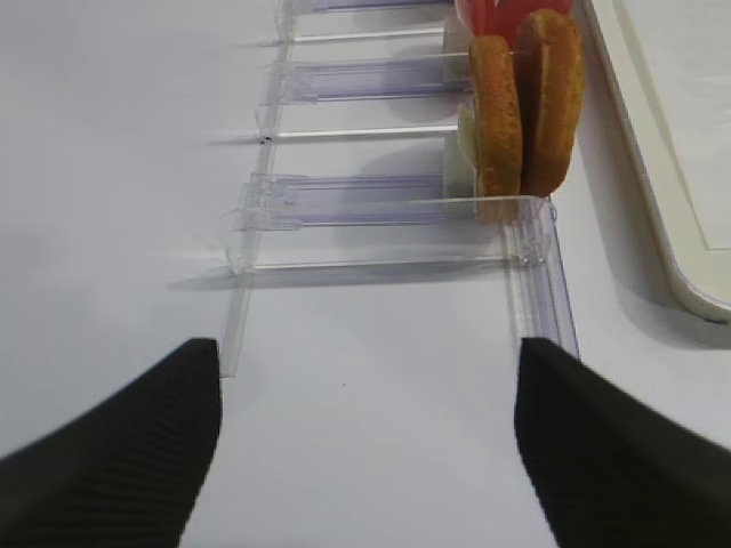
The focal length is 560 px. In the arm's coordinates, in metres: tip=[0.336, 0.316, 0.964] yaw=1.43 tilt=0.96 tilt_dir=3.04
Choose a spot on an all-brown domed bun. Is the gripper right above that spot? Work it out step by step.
All-brown domed bun: at (549, 50)
Spot straight below the gripper: (389, 503)
Offset right in the picture: about 0.081 m
Offset up in the picture: about 0.171 m
Picture right, in the arm's axes = (cos(yaw), sin(yaw)) = (cos(1.43), sin(1.43)) = (0.140, 0.990)
Picture up, in the arm's axes = (-sin(yaw), cos(yaw)) = (-0.990, 0.140)
Move = offset right * picture right + offset up * picture up = 0.081 * (0.140, 0.990) + 0.171 * (-0.990, 0.140) = (-0.158, 0.104) m
Goal = tip + move = (0.336, 0.316) + (-0.158, 0.104) = (0.178, 0.420) m
Distance to move = sqrt((-0.158)^2 + 0.104^2) = 0.189 m
Lined up (within 0.02 m)? 0.189 >= 0.02, so no
